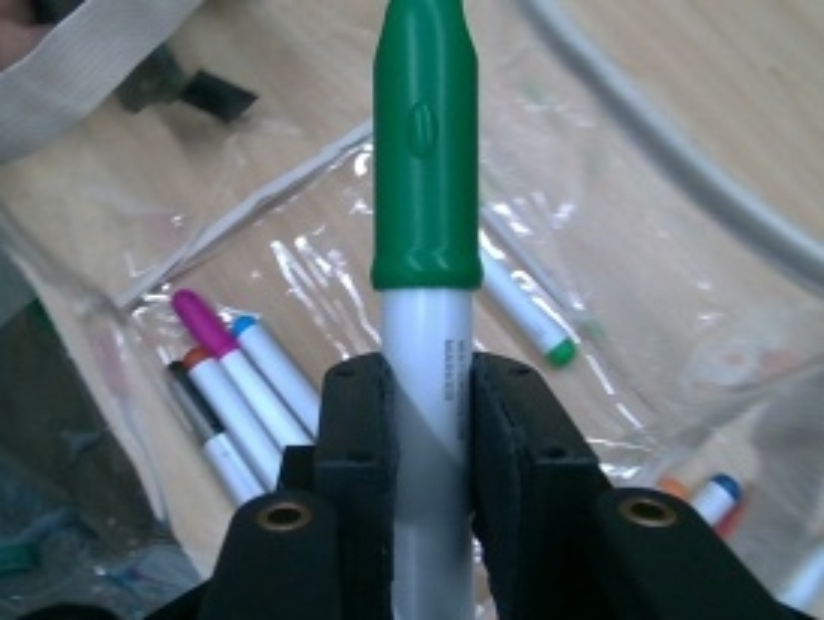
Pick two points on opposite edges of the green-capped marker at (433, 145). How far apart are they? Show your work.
Real span ≈ 1.7 cm
Opposite edges: (374, 145), (476, 145)
Span in pixels = 476 - 374 = 102 px
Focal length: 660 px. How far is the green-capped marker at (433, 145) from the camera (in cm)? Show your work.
Distance from the camera = focal length · real span / span in pixels = 660 · 1.7 / 102 = 11.0 cm
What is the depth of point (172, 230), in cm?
36.5
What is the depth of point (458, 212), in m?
0.107
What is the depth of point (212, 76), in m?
0.350
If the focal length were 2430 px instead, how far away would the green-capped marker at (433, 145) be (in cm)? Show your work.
Distance from the camera = focal length · real span / span in pixels = 2430 · 1.7 / 102 = 40.5 cm
